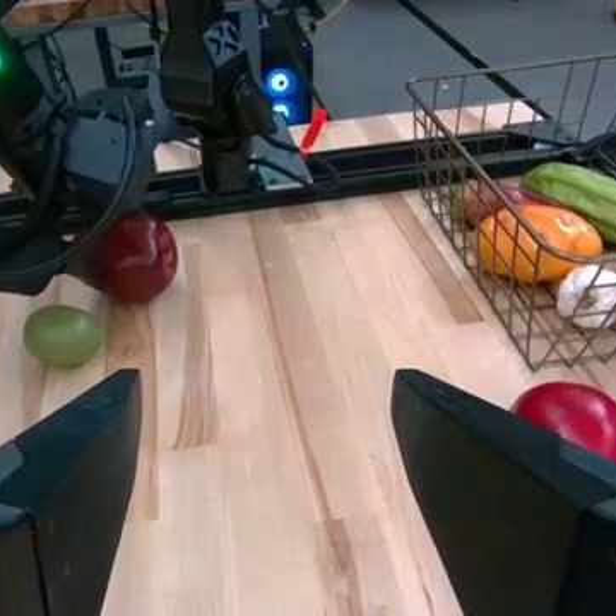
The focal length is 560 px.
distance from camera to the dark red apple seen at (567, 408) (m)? 0.308 metres
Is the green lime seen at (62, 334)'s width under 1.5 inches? Nope
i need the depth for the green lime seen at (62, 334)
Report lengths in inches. 16.5 inches
